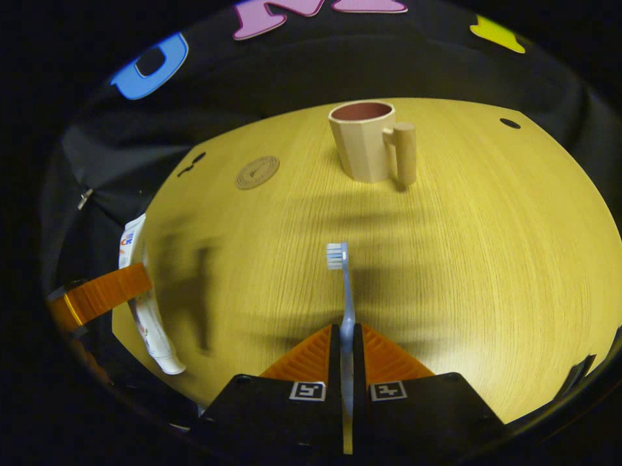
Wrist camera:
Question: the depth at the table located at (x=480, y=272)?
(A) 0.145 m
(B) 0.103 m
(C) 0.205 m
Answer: (A) 0.145 m

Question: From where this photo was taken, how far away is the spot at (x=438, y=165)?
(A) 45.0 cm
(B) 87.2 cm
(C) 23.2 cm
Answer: (C) 23.2 cm

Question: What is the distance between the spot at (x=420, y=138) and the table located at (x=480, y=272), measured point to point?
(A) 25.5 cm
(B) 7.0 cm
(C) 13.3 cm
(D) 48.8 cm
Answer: (A) 25.5 cm

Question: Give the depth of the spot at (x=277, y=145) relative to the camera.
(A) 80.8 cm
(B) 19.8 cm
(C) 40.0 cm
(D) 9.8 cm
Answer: (C) 40.0 cm

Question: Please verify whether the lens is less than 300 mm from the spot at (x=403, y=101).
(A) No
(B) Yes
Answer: (A) No

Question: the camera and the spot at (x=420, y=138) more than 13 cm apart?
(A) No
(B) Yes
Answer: (B) Yes

